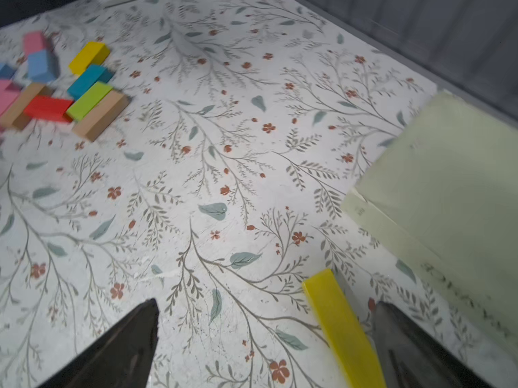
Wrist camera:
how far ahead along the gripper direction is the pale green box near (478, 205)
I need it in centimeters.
Approx. 11.0cm
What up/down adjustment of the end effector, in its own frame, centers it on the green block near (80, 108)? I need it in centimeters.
3.7cm up
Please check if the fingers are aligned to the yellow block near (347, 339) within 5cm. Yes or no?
No
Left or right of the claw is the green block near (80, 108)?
Left
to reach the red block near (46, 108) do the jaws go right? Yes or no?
No
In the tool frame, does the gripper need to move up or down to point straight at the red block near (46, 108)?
Up
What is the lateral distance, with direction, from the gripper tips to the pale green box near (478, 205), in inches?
7.2in to the right
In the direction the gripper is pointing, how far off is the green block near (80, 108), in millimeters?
Approx. 262mm
